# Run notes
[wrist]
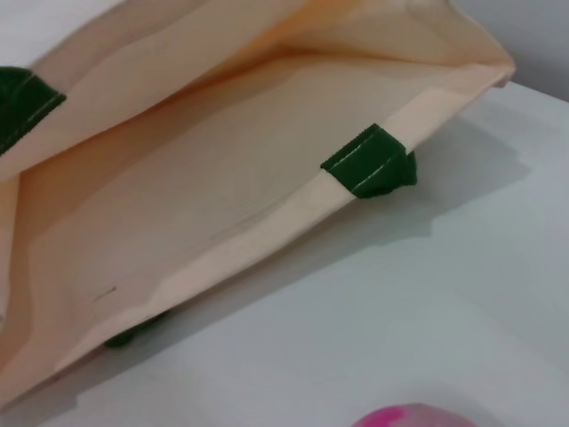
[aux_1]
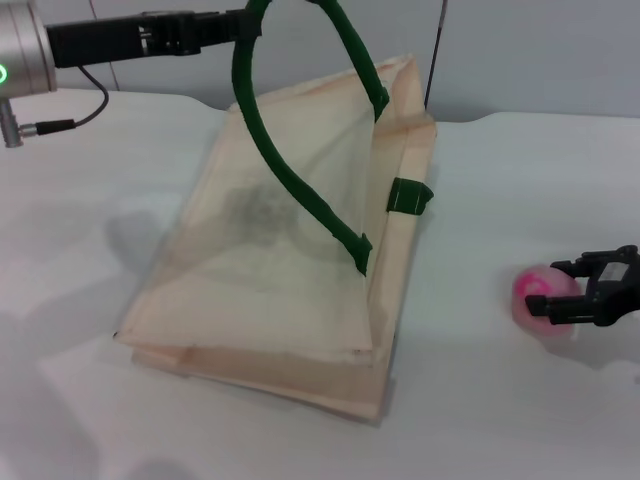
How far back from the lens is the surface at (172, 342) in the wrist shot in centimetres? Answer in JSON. {"answer_cm": 31.3}
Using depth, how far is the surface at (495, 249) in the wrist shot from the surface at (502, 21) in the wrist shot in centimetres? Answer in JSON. {"answer_cm": 21.3}
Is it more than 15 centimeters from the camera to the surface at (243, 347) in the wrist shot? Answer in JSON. {"answer": true}
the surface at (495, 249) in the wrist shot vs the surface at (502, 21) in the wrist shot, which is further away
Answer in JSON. {"answer": "surface at (502, 21) in the wrist shot"}
